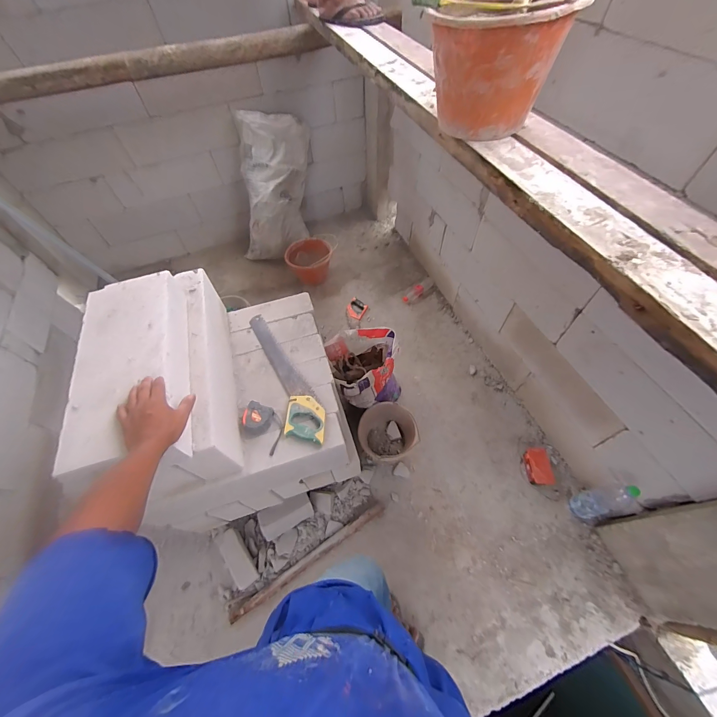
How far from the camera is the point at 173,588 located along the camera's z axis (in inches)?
47.03

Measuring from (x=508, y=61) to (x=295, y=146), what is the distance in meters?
1.588

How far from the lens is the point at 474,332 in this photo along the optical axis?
174.0cm

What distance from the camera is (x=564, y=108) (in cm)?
88.1

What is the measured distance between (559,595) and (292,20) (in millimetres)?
2689

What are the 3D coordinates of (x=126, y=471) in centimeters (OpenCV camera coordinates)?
(-31.6, 15.3, 42.9)

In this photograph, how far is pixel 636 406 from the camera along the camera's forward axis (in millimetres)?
980

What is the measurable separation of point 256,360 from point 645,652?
5.965 feet

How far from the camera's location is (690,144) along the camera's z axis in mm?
673

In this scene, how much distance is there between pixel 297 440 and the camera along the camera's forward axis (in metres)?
0.876

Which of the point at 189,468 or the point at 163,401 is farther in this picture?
the point at 189,468

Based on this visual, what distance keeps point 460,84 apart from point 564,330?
88.9cm

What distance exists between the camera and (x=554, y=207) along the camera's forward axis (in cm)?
54.1

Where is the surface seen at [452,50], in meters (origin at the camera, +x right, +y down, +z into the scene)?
(0.167, -0.547, 0.560)

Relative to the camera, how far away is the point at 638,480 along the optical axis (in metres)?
1.056

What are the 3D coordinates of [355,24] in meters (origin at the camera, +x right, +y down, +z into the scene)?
(-0.011, -1.206, 1.140)

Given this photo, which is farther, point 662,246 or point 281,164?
point 281,164

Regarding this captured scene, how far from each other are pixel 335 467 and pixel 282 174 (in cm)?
166.6

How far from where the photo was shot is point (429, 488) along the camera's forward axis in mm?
1342

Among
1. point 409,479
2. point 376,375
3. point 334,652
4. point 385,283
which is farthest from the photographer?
point 385,283

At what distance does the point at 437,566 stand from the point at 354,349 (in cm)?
91.6

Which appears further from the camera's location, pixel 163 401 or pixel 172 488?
pixel 172 488

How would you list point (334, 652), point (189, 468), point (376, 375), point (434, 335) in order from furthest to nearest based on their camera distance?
point (434, 335), point (376, 375), point (189, 468), point (334, 652)
